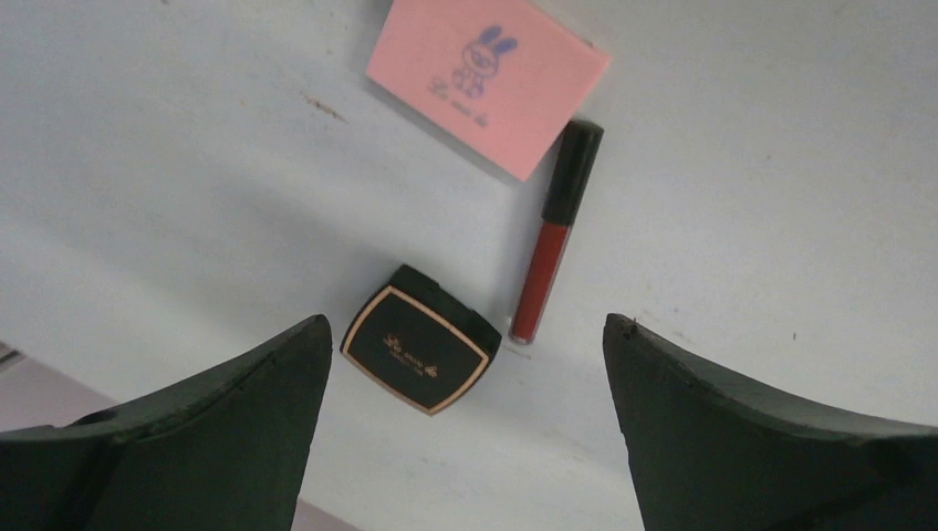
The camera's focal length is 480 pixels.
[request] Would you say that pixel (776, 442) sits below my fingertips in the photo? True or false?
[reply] True.
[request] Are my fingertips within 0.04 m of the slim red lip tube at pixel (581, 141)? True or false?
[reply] False.
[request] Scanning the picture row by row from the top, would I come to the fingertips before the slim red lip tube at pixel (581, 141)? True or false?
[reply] False.
